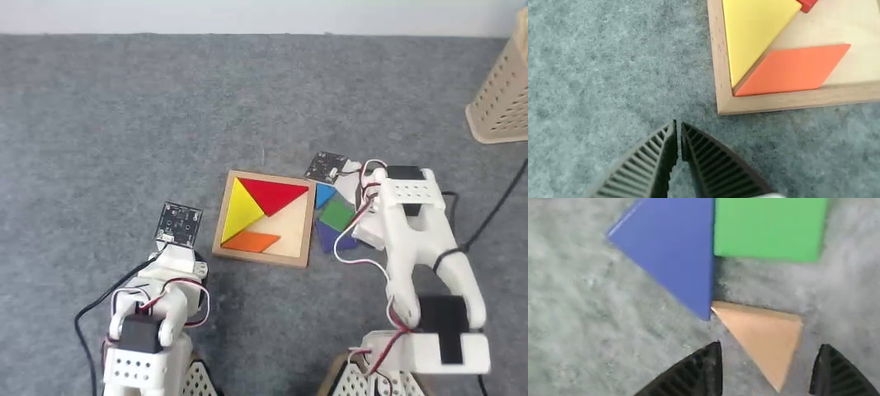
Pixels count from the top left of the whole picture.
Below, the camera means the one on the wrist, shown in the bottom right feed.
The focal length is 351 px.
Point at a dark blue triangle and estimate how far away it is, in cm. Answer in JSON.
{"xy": [675, 237], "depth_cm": 11.5}
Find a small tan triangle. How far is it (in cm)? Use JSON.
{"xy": [763, 335], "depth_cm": 13.3}
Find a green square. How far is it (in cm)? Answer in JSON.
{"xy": [773, 201], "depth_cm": 11.1}
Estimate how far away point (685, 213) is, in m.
0.112
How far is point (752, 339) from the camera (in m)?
0.133
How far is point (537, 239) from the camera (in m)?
0.122
